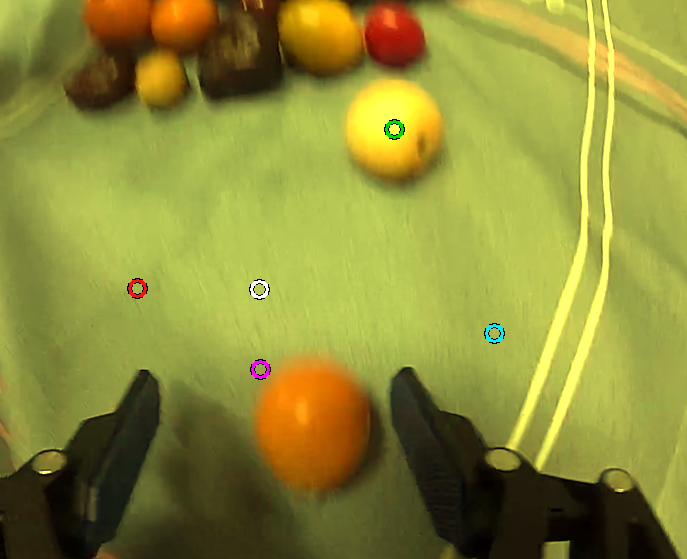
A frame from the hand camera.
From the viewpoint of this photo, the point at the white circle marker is 0.151 m away.
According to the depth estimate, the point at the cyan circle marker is 0.146 m from the camera.
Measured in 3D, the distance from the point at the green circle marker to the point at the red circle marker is 0.114 m.
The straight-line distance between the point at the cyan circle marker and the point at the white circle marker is 0.086 m.
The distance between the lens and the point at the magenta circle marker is 0.141 m.
